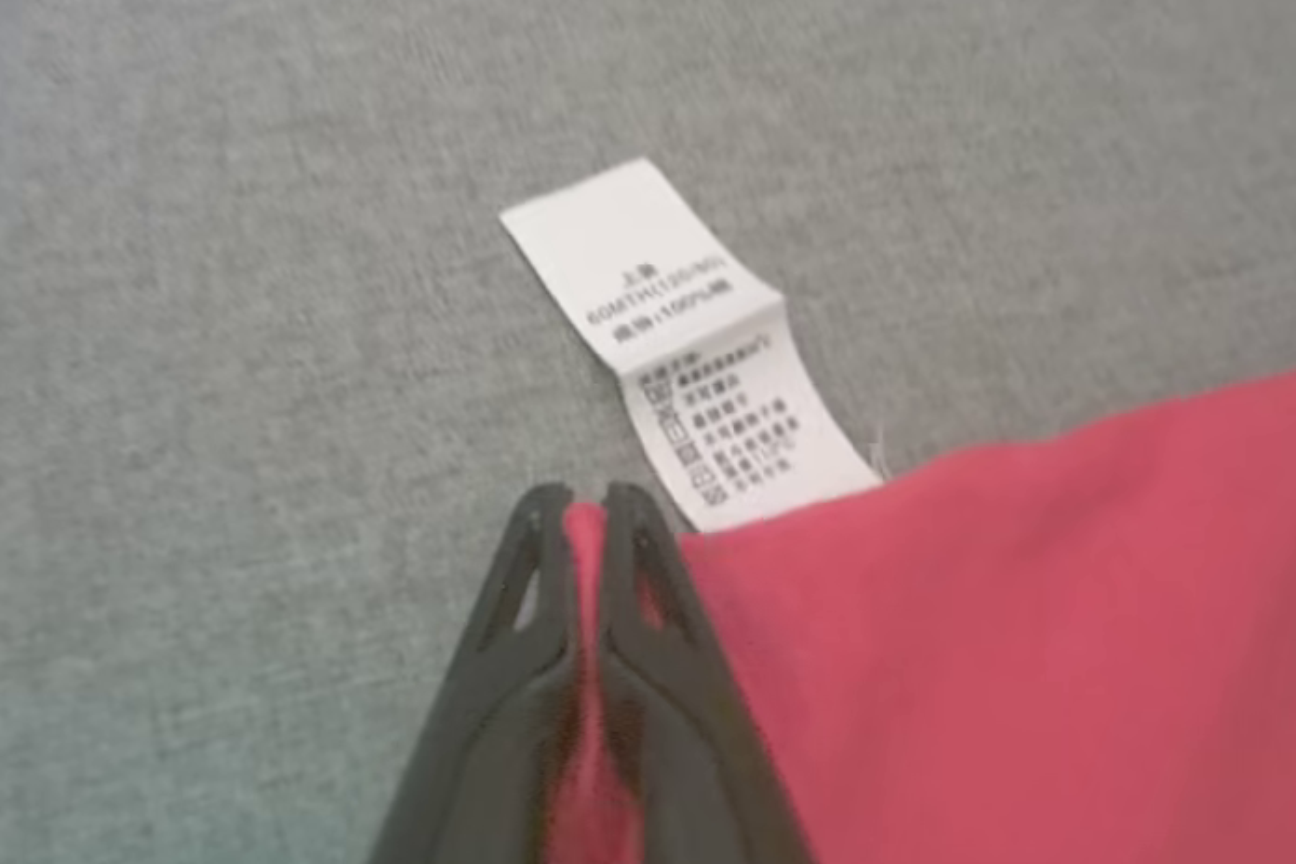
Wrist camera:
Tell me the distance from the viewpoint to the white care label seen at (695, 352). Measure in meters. Somewhere near 0.130 meters.
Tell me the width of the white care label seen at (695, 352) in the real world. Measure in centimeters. roughly 2.8 centimeters
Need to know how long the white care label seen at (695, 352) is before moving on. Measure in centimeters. Somewhere around 5.8 centimeters.
